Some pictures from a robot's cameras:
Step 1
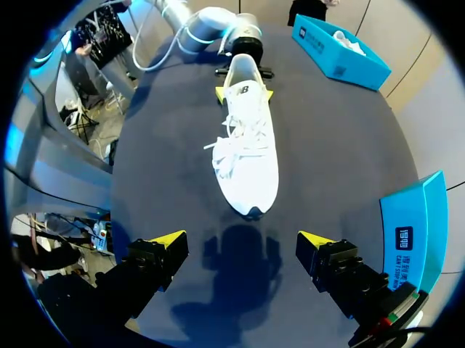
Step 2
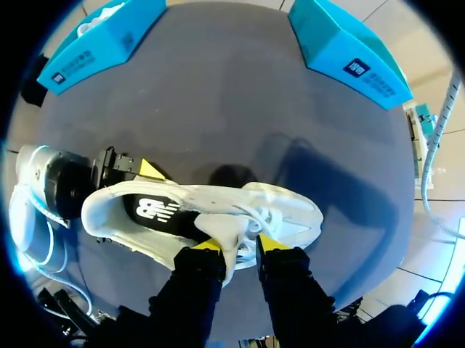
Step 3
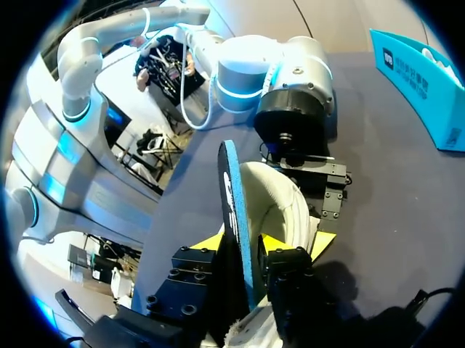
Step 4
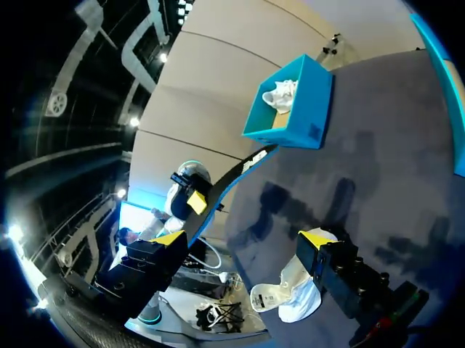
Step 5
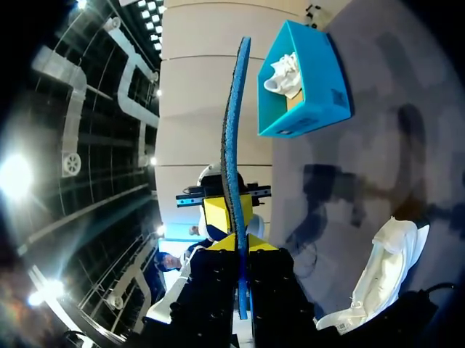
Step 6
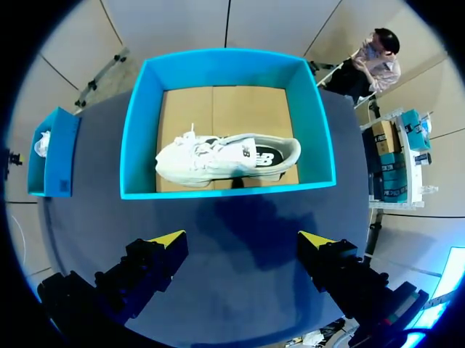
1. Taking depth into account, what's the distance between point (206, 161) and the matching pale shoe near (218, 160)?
0.9 inches
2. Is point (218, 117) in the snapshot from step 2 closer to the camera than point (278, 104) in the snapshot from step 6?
Yes
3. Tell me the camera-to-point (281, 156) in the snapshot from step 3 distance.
6.7 inches
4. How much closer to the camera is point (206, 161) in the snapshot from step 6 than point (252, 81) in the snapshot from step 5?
53.7 inches
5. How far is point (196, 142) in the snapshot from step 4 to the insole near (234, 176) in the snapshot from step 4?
67.8 inches
